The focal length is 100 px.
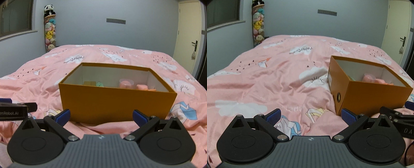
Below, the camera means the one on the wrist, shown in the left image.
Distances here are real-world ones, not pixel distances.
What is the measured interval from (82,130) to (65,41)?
2278 mm

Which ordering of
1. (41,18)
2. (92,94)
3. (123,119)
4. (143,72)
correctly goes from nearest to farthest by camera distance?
(92,94)
(123,119)
(143,72)
(41,18)

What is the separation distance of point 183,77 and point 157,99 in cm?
69.9

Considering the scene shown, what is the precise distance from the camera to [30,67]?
60.9 cm

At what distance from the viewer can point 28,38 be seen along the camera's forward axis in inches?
48.27

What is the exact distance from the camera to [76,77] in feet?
1.090

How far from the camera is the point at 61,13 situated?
5.258 ft

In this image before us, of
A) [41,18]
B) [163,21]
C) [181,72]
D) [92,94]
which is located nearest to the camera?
[92,94]

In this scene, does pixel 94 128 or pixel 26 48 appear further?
pixel 26 48

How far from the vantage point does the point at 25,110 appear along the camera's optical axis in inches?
4.34

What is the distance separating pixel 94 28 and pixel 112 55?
1.430 metres

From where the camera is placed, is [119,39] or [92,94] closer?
[92,94]

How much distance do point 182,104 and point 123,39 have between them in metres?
2.089

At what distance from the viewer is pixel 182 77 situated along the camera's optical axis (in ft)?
1.961

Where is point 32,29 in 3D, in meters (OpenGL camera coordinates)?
(-1.417, 1.190, -1.328)

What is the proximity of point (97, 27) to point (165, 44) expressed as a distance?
1.720 meters

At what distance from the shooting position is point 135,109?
21.0 cm

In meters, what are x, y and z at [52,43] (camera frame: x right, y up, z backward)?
(-1.159, 1.017, -1.865)

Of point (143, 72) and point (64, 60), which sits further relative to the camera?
point (64, 60)

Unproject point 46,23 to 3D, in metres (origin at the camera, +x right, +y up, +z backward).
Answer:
(-1.249, 1.418, -1.549)

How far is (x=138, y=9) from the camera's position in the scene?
1534mm

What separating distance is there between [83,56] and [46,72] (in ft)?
1.012

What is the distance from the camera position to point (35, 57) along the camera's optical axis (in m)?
1.617
